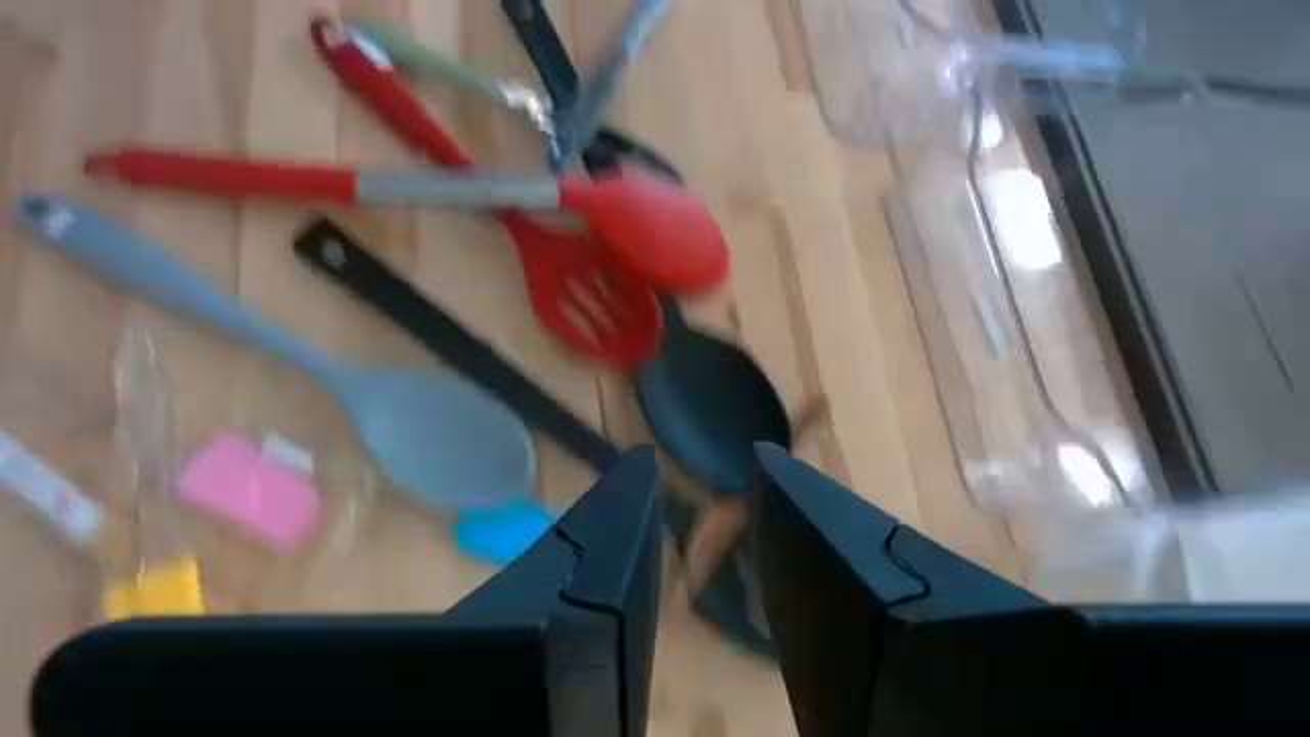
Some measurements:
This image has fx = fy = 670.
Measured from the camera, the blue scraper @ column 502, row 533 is 31.3 centimeters away.
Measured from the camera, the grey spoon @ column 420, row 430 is 31.2 centimeters away.
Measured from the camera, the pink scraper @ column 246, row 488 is 29.6 centimeters away.
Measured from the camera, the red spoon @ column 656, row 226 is 35.8 centimeters away.
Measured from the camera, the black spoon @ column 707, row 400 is 34.3 centimeters away.
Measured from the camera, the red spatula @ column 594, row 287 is 35.9 centimeters away.
